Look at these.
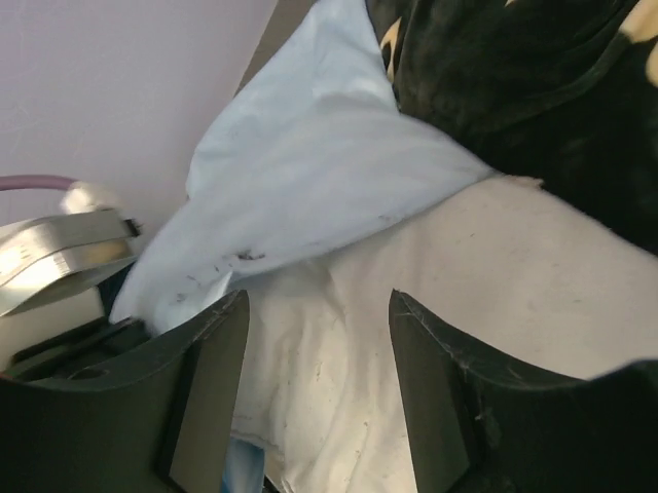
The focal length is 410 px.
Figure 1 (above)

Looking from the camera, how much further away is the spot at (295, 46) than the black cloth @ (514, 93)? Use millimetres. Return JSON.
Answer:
{"answer_mm": 263}
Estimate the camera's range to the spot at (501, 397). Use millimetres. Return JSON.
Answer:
{"answer_mm": 58}
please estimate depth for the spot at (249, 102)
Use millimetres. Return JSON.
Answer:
{"answer_mm": 654}
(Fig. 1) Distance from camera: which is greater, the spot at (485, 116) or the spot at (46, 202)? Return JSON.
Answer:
{"answer": "spot at (46, 202)"}
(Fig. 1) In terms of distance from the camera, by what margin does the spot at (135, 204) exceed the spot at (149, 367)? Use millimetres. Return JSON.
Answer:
{"answer_mm": 641}
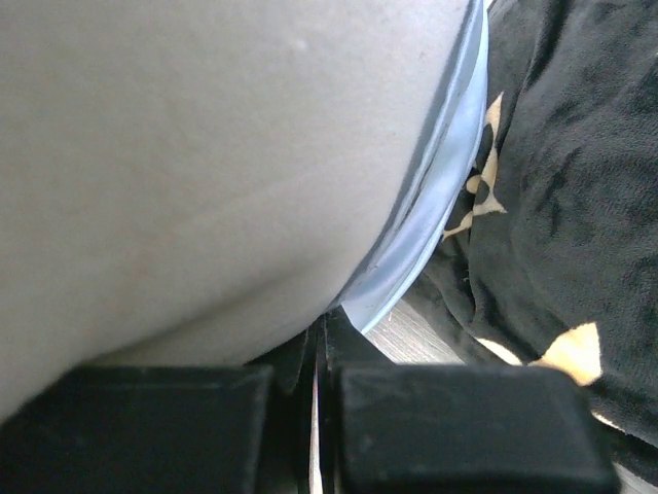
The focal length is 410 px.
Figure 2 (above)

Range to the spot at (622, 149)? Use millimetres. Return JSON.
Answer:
{"answer_mm": 213}
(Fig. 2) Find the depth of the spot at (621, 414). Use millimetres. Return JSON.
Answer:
{"answer_mm": 232}
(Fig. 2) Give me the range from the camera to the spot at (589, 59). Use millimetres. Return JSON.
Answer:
{"answer_mm": 247}
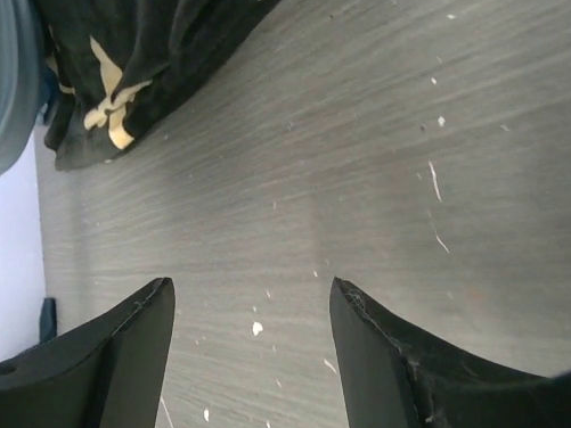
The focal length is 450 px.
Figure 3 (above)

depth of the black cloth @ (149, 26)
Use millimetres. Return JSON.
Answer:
{"answer_mm": 317}
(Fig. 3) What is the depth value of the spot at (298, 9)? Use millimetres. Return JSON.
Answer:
{"answer_mm": 254}
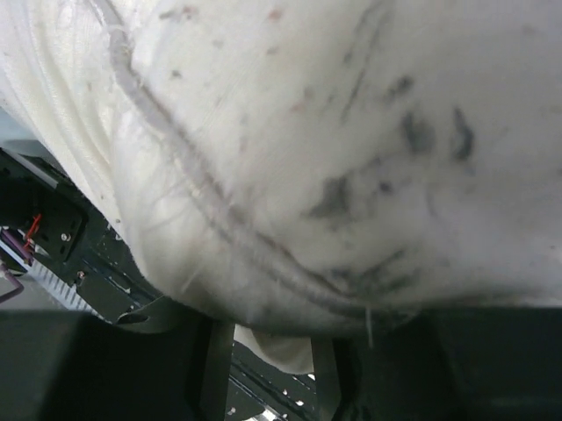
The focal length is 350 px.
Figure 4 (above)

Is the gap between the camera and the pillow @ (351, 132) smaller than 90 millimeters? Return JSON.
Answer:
{"answer": true}
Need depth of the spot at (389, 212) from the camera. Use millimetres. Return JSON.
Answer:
{"answer_mm": 57}
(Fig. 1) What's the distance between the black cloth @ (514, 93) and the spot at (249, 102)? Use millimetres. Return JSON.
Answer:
{"answer_mm": 434}
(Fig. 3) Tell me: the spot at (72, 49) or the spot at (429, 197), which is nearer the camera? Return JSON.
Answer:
{"answer": "spot at (429, 197)"}
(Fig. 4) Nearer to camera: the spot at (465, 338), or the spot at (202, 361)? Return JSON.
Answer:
{"answer": "spot at (465, 338)"}
